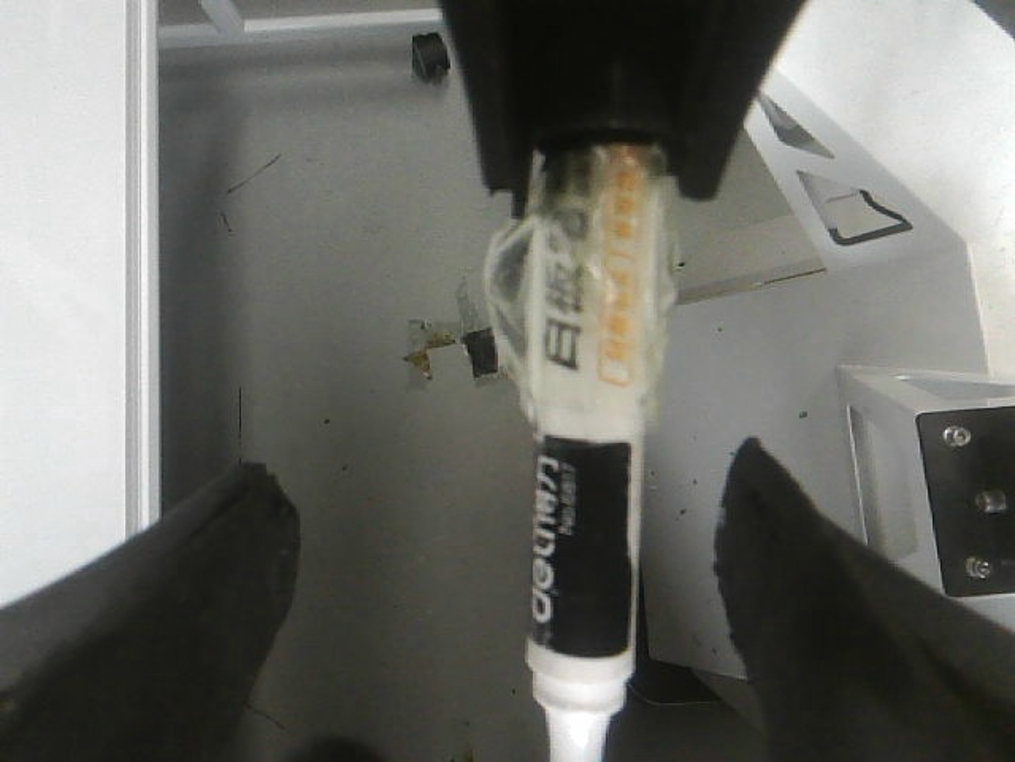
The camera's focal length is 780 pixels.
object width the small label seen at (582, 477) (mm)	13
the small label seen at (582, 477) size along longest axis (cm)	2.8
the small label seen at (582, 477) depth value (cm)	10.4
